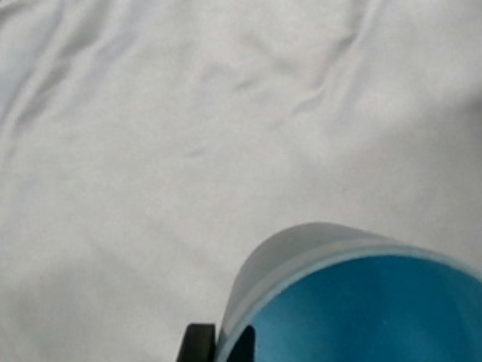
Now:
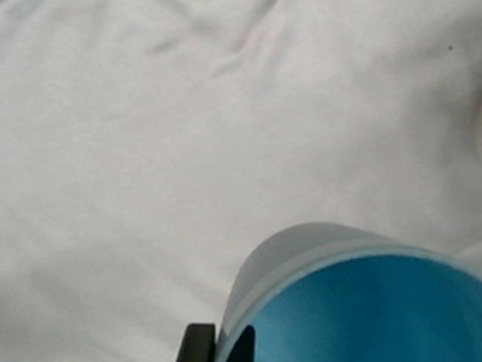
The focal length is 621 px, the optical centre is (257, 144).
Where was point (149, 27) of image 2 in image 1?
[232, 67]
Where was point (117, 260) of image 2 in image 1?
[200, 293]
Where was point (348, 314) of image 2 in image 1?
moved
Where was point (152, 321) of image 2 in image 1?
hidden
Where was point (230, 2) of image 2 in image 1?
[309, 41]
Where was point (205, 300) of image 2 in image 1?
hidden
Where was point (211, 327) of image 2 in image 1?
on the gripper
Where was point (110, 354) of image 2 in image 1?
out of view
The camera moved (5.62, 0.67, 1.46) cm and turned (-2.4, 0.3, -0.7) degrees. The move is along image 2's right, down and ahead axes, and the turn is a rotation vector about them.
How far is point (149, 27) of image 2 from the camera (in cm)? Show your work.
Same point in image 1: (232, 67)
Lens distortion: small
Without the rotation = (232, 67) rotated by (2.4, -0.3, 0.7) degrees = (230, 40)
Disparity in x = 230 - 149 = 81 px
Pixels from centre = 230 - 257 = -27 px
Depth = (focal length · move right - pixels from centre · move ahead) / disparity = (621 · 5.62 - (-27) · 1.46) / 81 = (3490.02 - (-39.42)) / 81 = 3529.44 / 81 = 43.6 cm
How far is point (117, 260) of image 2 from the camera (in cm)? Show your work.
Same point in image 1: (200, 293)
Lens distortion: small
Without the rotation = (200, 293) rotated by (2.4, -0.3, 0.7) degrees = (196, 265)
Disparity in x = 196 - 117 = 79 px
Pixels from centre = 196 - 257 = -61 px
Depth = (focal length · move right - pixels from centre · move ahead) / disparity = (621 · 5.62 - (-61) · 1.46) / 79 = (3490.02 - (-89.06)) / 79 = 3579.08 / 79 = 45.3 cm
